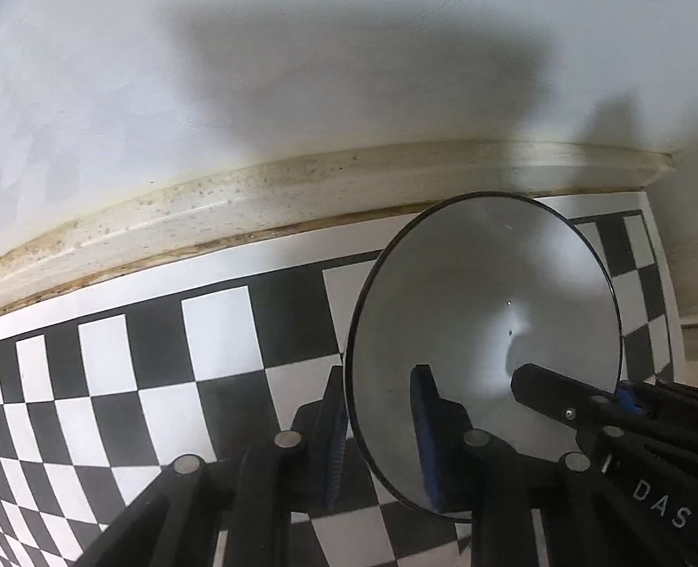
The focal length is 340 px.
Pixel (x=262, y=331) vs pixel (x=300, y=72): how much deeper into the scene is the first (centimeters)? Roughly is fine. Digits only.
7
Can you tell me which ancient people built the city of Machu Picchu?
Machu Picchu was built by the Inca in the 15th century.
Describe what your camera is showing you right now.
A shiny, pale round object with a thin dark rim sits over a black-and-white checkered surface beside a stained pale ledge, with black gripper parts in the foreground.
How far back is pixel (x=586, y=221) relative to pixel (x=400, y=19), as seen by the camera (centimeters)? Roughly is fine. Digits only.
11
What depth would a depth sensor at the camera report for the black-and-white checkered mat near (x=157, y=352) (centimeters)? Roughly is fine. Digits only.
15
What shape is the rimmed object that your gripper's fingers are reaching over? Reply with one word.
Round
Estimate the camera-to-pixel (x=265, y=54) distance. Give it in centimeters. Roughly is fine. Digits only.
8
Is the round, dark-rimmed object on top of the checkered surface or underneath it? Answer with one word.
Top
